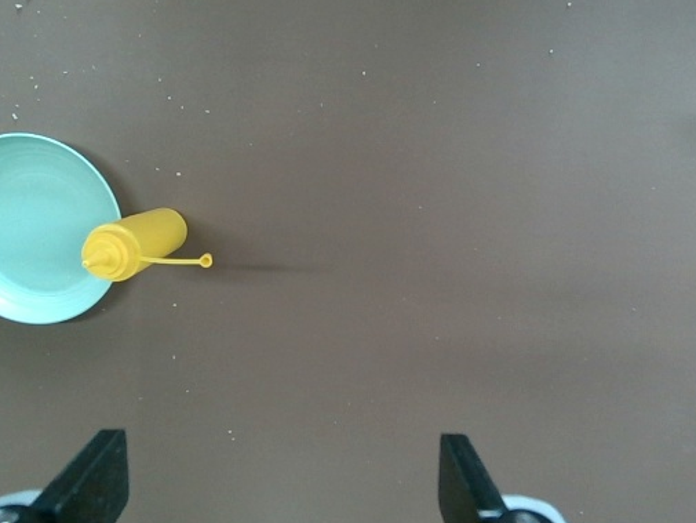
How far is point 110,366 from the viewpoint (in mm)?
590

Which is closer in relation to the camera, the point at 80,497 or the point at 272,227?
the point at 80,497

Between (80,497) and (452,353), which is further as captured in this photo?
(452,353)

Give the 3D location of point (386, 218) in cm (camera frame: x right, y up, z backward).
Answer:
(4.0, 4.5, -56.2)

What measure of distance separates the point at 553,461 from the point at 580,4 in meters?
0.492

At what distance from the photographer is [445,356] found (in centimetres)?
59.6

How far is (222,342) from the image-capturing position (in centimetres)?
58.6

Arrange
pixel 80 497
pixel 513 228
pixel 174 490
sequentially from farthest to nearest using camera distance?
pixel 174 490 → pixel 513 228 → pixel 80 497

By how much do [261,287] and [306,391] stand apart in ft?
0.423

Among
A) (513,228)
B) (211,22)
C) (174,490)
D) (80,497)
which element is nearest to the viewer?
(80,497)

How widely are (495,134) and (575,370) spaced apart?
276mm

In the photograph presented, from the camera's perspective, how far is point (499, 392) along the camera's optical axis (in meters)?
0.606

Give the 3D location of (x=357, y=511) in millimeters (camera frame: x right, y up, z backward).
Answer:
(11, -294, -633)

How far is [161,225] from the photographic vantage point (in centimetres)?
49.4

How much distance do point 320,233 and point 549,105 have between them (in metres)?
0.267

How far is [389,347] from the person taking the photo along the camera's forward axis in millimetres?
592

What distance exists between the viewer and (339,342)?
589mm

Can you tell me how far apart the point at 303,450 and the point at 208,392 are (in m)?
0.128

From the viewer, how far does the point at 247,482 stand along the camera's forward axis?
2.043ft

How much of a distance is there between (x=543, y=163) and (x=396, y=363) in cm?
26.3

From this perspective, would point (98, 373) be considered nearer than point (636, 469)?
Yes

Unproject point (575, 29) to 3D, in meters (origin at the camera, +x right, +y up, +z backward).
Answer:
(0.224, 0.229, -0.530)

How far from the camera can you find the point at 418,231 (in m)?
0.566
